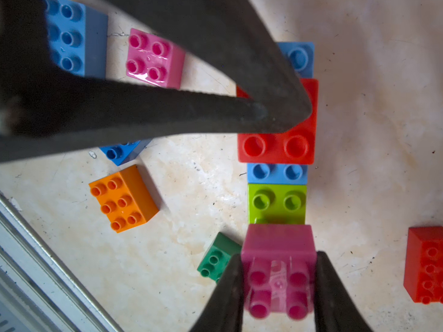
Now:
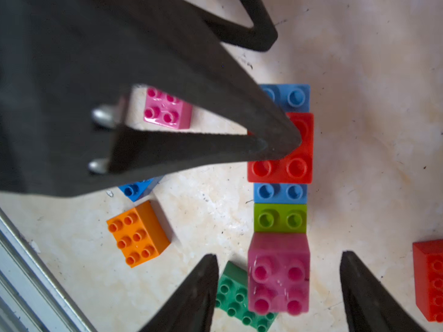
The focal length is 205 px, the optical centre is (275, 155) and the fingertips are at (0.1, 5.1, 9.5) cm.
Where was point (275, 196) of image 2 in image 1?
[271, 176]
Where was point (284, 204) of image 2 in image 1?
[281, 185]
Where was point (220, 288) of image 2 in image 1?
[209, 259]
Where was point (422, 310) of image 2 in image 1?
[409, 292]
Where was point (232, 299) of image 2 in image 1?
[221, 269]
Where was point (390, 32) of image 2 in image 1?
out of view
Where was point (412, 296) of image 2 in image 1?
[401, 277]
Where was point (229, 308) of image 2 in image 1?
[217, 278]
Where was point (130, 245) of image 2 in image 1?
[115, 210]
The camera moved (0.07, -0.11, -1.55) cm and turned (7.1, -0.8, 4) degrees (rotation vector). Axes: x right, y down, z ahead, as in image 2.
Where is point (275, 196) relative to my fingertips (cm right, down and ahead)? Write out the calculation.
Same point in image 1: (271, 176)
Lens distortion: small
With the camera's turn undone = (271, 176) rotated by (-7.1, 0.8, -4) degrees = (276, 202)
Shift in y = 202 - 196 = 6 px, too small to triangulate
Estimated depth ~ 11.4 cm
Right of the camera ~ 0.0 cm
Down from the camera ~ 2.1 cm
Offset = (right, down, depth) - fingertips = (0.0, 2.1, 11.4) - (0.1, 5.1, 9.5) = (-0.1, -3.0, 1.9) cm
If I closed now, would that point be between the fingertips? no
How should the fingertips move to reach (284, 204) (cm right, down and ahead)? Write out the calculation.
Same point in image 1: (281, 185)
Lens distortion: small
With the camera's turn undone = (281, 185) rotated by (-7.1, 0.8, -4) degrees = (287, 211)
Shift in y = 211 - 204 = 7 px, too small to triangulate
Estimated depth ~ 11.5 cm
Right of the camera = (x - centre x) * depth / focal length = (284 - 275) * 11.5 / 205 = 0.5 cm
Down from the camera = (y - centre y) * depth / focal length = (204 - 155) * 11.5 / 205 = 2.7 cm
Offset = (right, down, depth) - fingertips = (0.5, 2.7, 11.5) - (0.1, 5.1, 9.5) = (0.4, -2.4, 2.0) cm
If I closed now, would that point be between the fingertips? no
